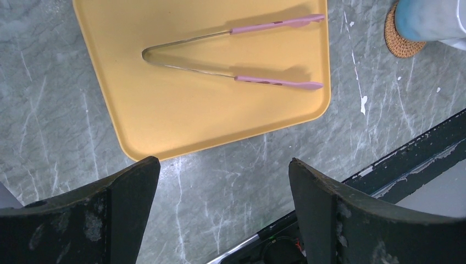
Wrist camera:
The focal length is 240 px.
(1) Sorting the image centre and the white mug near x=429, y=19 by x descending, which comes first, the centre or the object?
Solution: The object
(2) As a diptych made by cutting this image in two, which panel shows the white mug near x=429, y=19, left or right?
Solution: Right
